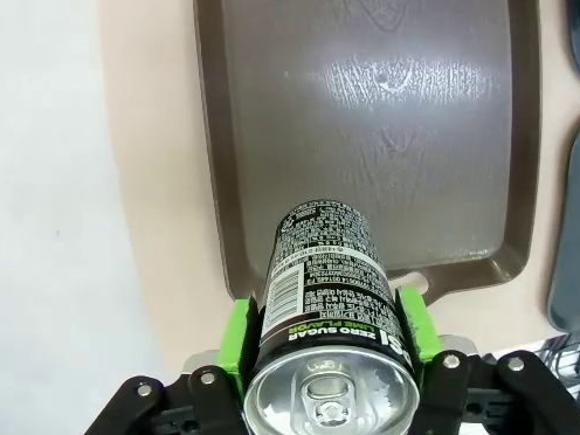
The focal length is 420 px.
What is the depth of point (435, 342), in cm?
10.8
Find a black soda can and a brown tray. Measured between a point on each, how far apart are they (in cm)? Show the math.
Black soda can: pixel (329, 306), depth ≈ 11.4 cm
Brown tray: pixel (388, 114), depth ≈ 34.5 cm
Gap across the image ≈ 12.3 cm
Depth gap = 34.5 - 11.4 = 23.1 cm
Total distance = √(gap across the image² + depth gap²) = √(12.3² + 23.1²) = 26.2 cm
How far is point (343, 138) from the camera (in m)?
0.351
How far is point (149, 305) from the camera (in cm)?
40.0
